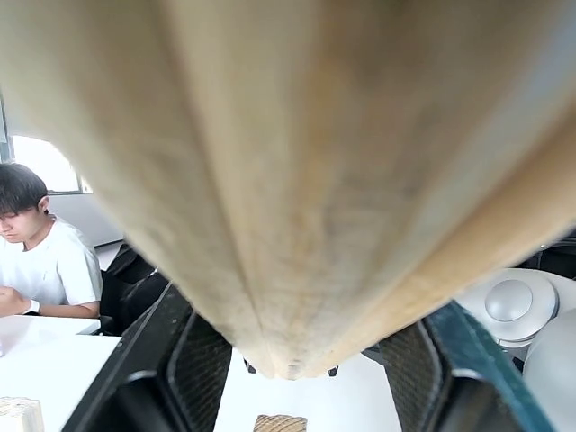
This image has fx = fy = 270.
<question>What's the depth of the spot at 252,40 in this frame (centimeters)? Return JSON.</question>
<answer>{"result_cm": 3.7}</answer>
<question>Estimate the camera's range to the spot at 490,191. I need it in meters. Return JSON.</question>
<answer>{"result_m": 0.043}</answer>
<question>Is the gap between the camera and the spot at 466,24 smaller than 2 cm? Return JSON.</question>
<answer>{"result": false}</answer>
